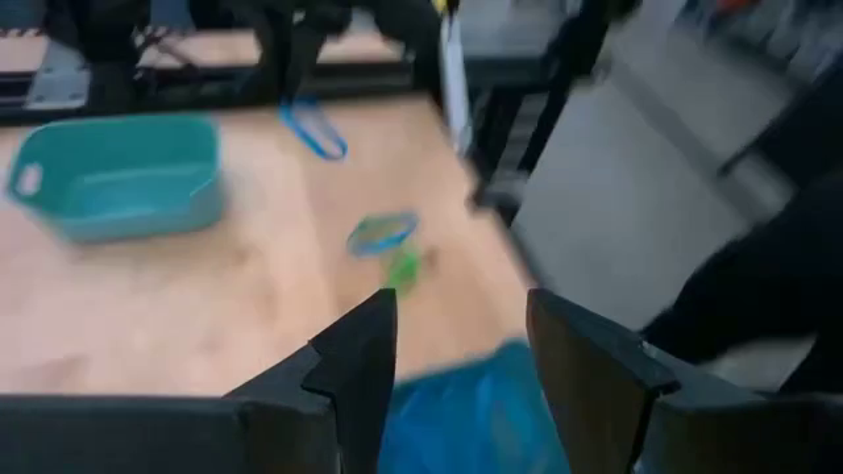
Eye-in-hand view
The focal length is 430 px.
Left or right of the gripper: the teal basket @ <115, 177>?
Easy: left.
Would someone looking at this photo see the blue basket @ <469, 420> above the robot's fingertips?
No.
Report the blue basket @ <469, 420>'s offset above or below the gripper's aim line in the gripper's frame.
Move the gripper 18 cm down.
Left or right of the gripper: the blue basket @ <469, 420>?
Easy: right.
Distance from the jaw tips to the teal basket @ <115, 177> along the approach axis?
About 32 cm along the axis.
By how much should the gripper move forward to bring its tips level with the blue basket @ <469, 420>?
The blue basket @ <469, 420>: 15 cm.
